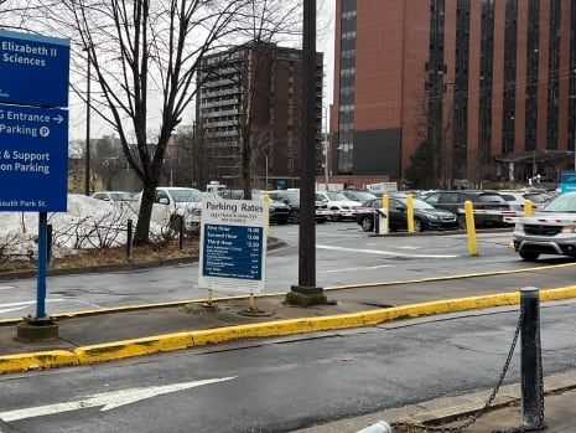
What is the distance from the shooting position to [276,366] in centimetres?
741

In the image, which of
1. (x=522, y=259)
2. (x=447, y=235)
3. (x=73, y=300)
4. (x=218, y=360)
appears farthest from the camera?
(x=447, y=235)

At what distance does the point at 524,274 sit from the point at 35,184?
9.71m

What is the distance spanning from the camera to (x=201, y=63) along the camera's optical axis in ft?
69.5

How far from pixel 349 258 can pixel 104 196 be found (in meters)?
22.5

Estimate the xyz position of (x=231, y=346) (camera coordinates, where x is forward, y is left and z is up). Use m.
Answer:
(8.30, 0.62, -1.41)

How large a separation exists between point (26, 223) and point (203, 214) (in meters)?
12.5

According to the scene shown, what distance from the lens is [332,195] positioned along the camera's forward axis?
39.3m

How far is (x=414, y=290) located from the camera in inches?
474

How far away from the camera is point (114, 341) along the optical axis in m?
8.02

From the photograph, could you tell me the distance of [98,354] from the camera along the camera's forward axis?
7.63 meters

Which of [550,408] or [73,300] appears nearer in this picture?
[550,408]

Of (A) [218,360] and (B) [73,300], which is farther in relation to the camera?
(B) [73,300]

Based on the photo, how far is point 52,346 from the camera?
776cm

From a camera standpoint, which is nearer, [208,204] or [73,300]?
[208,204]

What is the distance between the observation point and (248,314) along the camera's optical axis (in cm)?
955

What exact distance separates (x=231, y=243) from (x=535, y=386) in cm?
490

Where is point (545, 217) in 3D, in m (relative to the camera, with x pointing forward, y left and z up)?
(17.30, -5.88, -0.03)

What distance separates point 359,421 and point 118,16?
50.1 ft

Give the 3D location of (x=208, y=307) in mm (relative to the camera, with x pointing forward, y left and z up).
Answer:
(9822, 1017, -1161)

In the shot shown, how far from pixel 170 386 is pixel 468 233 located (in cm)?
1455

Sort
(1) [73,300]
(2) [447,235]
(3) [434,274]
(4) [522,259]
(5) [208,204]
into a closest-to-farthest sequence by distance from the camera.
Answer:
(5) [208,204] → (1) [73,300] → (3) [434,274] → (4) [522,259] → (2) [447,235]

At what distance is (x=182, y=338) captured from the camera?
8222 mm
